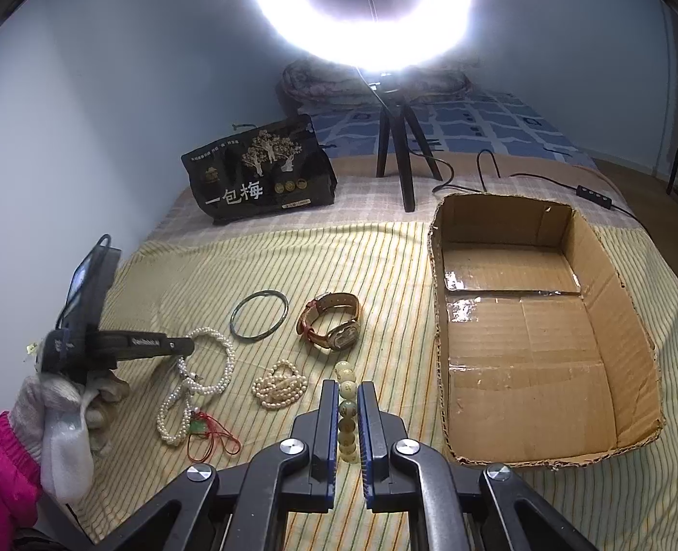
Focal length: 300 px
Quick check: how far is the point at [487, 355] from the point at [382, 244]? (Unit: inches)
7.3 inches.
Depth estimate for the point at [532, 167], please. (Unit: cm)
46.0 centimetres.
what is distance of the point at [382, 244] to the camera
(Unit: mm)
358 millimetres.
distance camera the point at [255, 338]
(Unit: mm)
296 millimetres.
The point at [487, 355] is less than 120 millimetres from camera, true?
No.
